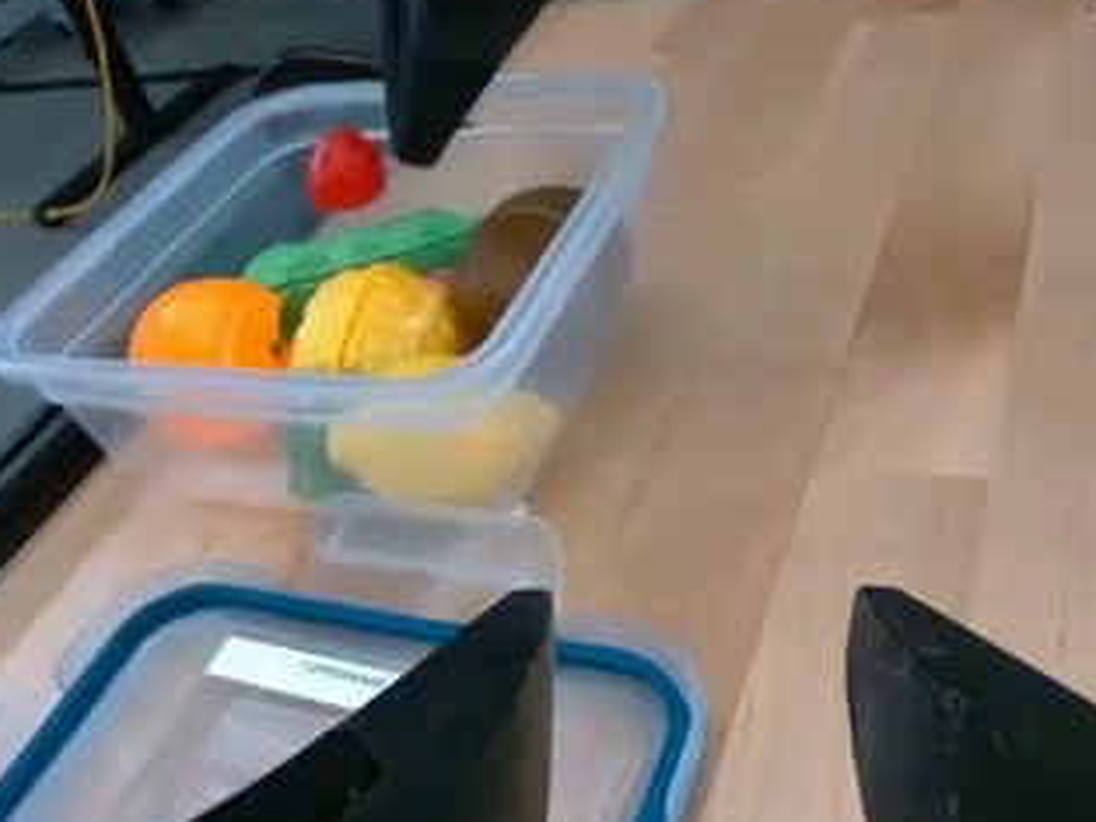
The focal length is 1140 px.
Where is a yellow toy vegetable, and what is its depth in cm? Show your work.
Pixel: (379, 316)
Endpoints: (295, 336), (445, 302)
Size in pixels = sqrt((445 - 295)**2 + (336 - 302)**2) = 154 px
Real size ~ 4.6 cm
Depth = focal length * real size / size in pixels = 1140 * 4.6 / 154 = 34.1 cm
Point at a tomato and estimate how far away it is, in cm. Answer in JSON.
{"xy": [351, 159], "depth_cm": 41.4}
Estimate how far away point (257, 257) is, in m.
0.41
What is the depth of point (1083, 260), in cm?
35.9
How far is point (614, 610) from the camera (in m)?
0.29
